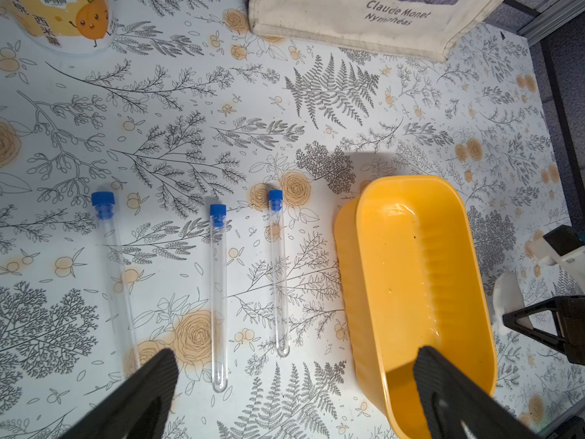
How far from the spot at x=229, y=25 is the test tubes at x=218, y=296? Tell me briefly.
Roughly 286 mm.
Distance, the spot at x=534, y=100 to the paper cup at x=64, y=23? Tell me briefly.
Close to 805 mm.
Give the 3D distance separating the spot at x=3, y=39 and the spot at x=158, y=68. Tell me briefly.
roughly 114 mm
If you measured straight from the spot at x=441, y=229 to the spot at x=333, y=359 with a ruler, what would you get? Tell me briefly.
Just about 204 mm.
